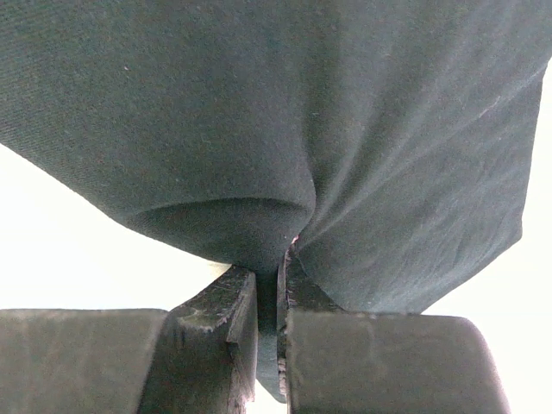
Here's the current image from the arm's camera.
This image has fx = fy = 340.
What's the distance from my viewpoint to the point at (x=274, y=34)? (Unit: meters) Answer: 0.10 m
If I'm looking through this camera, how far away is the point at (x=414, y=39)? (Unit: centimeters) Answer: 13 cm
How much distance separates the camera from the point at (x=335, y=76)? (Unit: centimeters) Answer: 12 cm
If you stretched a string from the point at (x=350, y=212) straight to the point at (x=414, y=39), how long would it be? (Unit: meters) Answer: 0.08 m
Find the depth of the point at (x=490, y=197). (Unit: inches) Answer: 10 in
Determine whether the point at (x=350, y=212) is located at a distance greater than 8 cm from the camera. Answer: yes
